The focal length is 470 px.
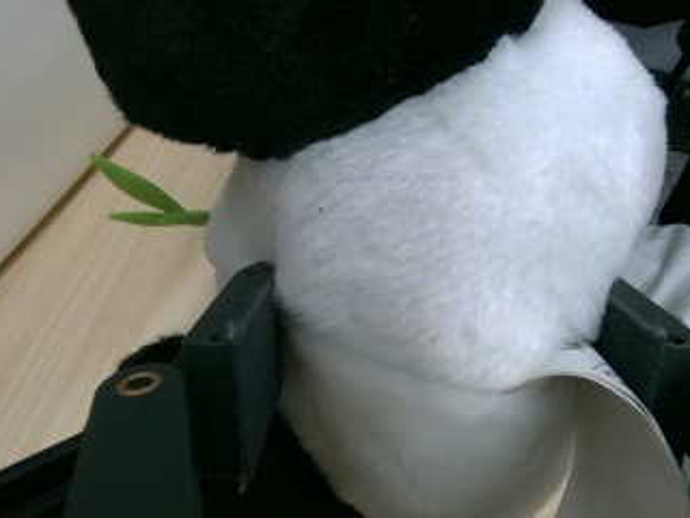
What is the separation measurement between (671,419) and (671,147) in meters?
1.385

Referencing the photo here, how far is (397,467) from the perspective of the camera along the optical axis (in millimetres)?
87

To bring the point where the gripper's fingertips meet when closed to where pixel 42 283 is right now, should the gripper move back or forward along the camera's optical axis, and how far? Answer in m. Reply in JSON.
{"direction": "forward", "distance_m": 0.160}

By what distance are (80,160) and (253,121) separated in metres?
0.249

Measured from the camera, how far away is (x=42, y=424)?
0.235 metres

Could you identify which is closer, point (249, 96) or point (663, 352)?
point (663, 352)

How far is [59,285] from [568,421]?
0.276 meters

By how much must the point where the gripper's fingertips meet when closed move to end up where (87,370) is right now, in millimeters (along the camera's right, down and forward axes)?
(-149, 49, 136)

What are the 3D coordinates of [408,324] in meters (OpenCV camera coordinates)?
(0.011, 0.011, 0.077)

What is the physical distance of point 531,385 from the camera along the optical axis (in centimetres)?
7.7

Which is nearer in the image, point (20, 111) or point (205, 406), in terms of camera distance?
point (205, 406)

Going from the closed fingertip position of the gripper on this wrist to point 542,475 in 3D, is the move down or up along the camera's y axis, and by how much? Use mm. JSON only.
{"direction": "down", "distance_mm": 34}

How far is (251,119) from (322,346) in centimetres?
4.5

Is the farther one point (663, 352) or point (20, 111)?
point (20, 111)

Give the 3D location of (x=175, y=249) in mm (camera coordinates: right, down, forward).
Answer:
(-99, -6, 284)

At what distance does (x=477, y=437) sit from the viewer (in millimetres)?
80

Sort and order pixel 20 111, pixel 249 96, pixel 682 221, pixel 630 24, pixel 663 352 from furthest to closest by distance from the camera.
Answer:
1. pixel 630 24
2. pixel 682 221
3. pixel 20 111
4. pixel 249 96
5. pixel 663 352

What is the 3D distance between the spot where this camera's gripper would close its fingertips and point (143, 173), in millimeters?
255

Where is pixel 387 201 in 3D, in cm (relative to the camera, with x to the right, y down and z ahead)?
(0.7, -0.9, 7.7)

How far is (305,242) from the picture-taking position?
0.083 metres

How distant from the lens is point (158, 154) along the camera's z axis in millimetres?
320

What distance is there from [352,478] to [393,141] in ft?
0.215

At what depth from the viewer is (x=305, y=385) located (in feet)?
0.302

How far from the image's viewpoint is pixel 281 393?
0.098m

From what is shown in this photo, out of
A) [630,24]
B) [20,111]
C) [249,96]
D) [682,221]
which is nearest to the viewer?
[249,96]

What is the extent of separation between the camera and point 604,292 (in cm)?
8.1
